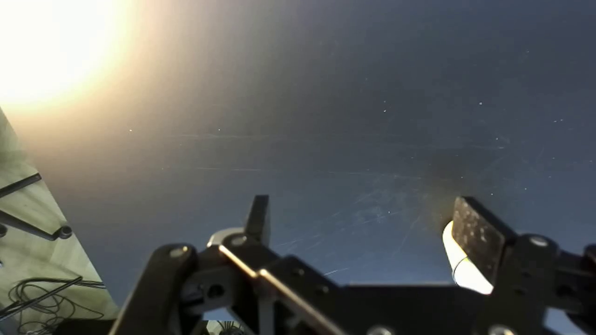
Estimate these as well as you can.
Is point (232, 81) less than 30 cm from the camera? Reply YES or NO. -> NO
Given point (483, 136) and point (50, 265), return the one closer to the camera. -> point (483, 136)
Need depth of point (160, 95) from the camera. -> 48.5 cm
Tell me the distance from the viewpoint to point (319, 16). -> 40.8 cm
Need depth of point (465, 35) from the camera. -> 40.3 cm
